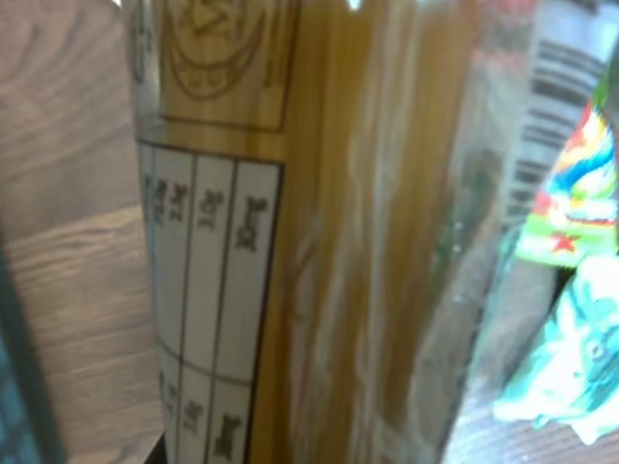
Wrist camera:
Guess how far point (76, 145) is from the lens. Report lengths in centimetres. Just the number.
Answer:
29.6
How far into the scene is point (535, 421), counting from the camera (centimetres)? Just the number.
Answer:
32.5
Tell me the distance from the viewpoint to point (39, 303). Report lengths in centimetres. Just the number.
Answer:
31.3
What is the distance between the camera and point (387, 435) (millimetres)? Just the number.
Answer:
63
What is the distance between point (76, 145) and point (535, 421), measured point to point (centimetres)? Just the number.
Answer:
35.1
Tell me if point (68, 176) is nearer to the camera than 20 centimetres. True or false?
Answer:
false
